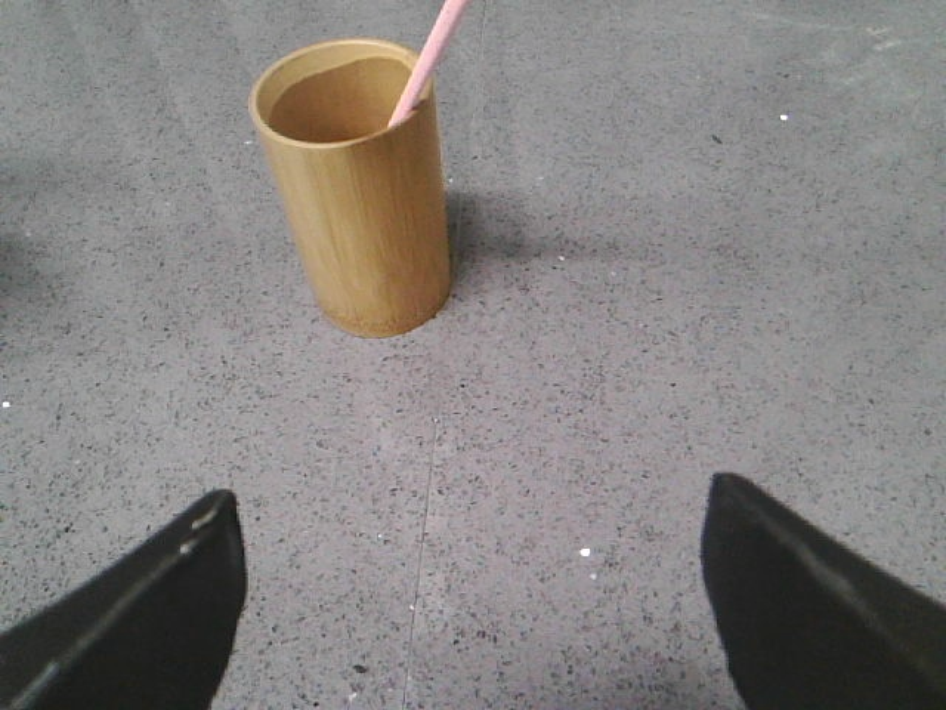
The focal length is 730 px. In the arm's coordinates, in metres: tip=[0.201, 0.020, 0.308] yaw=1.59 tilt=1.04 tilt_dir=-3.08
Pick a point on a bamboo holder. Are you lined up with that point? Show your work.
Bamboo holder: pixel (359, 181)
Where the gripper would land if lowered vertically: below the image
Offset right in the image ≈ -0.057 m
Offset up in the image ≈ 0.201 m
Image right, in the arm's axes = (cos(yaw), sin(yaw)) = (cos(1.59), sin(1.59)) = (-0.019, 1.000)
Image up, in the arm's axes = (-sin(yaw), cos(yaw)) = (-1.000, -0.019)
Move = offset right * image right + offset up * image up = -0.057 * (-0.019, 1.000) + 0.201 * (-1.000, -0.019) = (-0.200, -0.061) m
Goal = tip + move = (0.201, 0.020) + (-0.200, -0.061) = (0.001, -0.041) m
Length of the move = sqrt((-0.200)^2 + (-0.061)^2) = 0.209 m
Lined up (within 0.02 m)? 0.209 >= 0.02, so no
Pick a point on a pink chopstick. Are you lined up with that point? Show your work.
Pink chopstick: pixel (411, 96)
Where the gripper would land if lowered vertically: below the image
Offset right in the image ≈ -0.031 m
Offset up in the image ≈ 0.220 m
Image right, in the arm's axes = (cos(yaw), sin(yaw)) = (cos(1.59), sin(1.59)) = (-0.019, 1.000)
Image up, in the arm's axes = (-sin(yaw), cos(yaw)) = (-1.000, -0.019)
Move = offset right * image right + offset up * image up = -0.031 * (-0.019, 1.000) + 0.220 * (-1.000, -0.019) = (-0.219, -0.035) m
Goal = tip + move = (0.201, 0.020) + (-0.219, -0.035) = (-0.018, -0.015) m
Length of the move = sqrt((-0.219)^2 + (-0.035)^2) = 0.222 m
Lined up (within 0.02 m)? 0.222 >= 0.02, so no
